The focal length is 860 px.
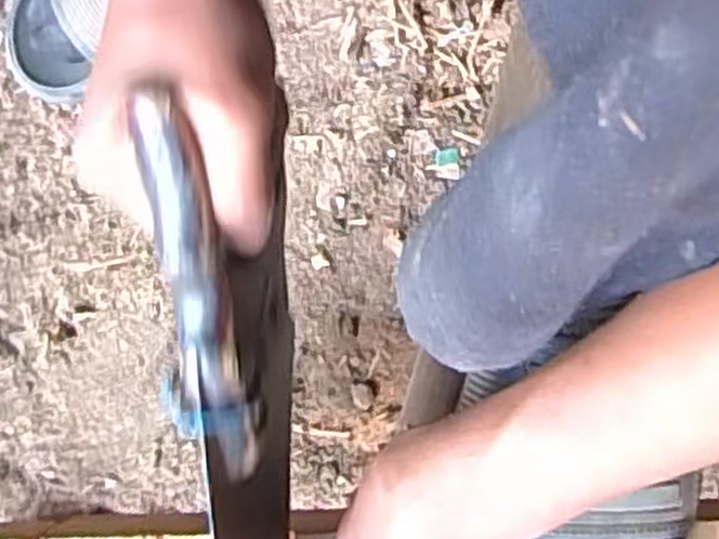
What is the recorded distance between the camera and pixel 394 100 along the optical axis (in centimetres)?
52.7

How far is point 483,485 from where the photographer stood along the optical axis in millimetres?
268

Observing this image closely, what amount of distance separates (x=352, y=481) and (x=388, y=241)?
0.143 metres

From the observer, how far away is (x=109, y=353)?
0.561 m

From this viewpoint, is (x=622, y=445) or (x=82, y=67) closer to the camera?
(x=622, y=445)

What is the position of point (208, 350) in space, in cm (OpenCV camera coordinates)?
(-5.0, 2.7, 30.9)

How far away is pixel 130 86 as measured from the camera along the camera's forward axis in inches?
10.98

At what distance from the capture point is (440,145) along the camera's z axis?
529 millimetres

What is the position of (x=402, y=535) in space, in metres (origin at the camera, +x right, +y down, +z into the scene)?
(0.016, 0.089, 0.292)

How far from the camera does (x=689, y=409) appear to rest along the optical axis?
217mm

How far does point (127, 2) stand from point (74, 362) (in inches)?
12.83

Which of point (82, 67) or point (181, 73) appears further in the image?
point (82, 67)

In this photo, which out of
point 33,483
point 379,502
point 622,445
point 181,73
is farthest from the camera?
point 33,483

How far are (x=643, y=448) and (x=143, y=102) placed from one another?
7.20 inches

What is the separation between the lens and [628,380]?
0.227m

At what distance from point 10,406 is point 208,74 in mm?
363

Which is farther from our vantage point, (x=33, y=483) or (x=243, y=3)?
(x=33, y=483)

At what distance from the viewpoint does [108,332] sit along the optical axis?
0.563 metres

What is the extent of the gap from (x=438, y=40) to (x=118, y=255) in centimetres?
24.4

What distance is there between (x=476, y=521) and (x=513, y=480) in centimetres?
2.3

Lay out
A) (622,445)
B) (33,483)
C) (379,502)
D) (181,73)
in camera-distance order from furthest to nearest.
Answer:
(33,483), (379,502), (181,73), (622,445)

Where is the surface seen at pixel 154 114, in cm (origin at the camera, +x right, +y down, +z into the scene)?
(-6.3, -4.9, 27.9)

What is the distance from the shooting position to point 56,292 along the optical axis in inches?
22.60
